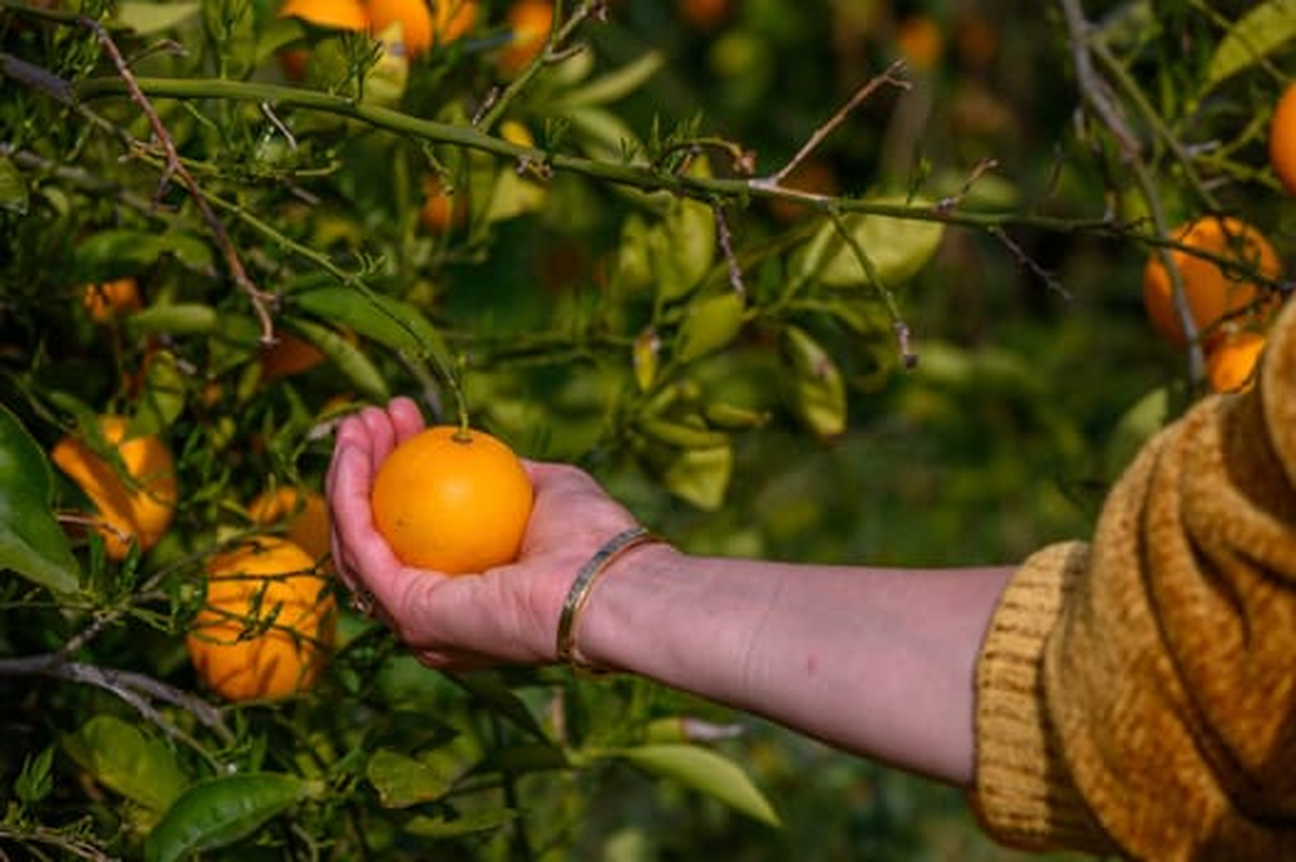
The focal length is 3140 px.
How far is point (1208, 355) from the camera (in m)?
1.614
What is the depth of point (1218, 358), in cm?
158.3
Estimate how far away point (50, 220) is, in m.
1.502
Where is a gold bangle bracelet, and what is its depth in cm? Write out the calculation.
Location: (587, 587)
Endpoints: (558, 658), (631, 528)
Apparent size = √((631 − 558)² + (658 − 528)²) = 149 px
True size ≈ 6.6 cm
Distance = focal length × true size ÷ apparent size = 3140 × 6.6 ÷ 149 = 139.1 cm
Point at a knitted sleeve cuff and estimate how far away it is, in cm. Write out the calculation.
Location: (1021, 715)
Endpoints: (1028, 845), (1033, 555)
Apparent size = √((1033 − 1028)² + (845 − 555)²) = 290 px
True size ≈ 11.9 cm
Distance = focal length × true size ÷ apparent size = 3140 × 11.9 ÷ 290 = 128.8 cm
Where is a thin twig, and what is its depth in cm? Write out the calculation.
Location: (188, 181)
Endpoints: (92, 18), (272, 343)
Apparent size = √((272 − 92)² + (343 − 18)²) = 372 px
True size ≈ 15.9 cm
Distance = focal length × true size ÷ apparent size = 3140 × 15.9 ÷ 372 = 134.2 cm
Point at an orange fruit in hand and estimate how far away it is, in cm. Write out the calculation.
Location: (452, 501)
Endpoints: (375, 486), (528, 515)
Apparent size = √((528 − 375)² + (515 − 486)²) = 156 px
True size ≈ 6.9 cm
Distance = focal length × true size ÷ apparent size = 3140 × 6.9 ÷ 156 = 138.9 cm
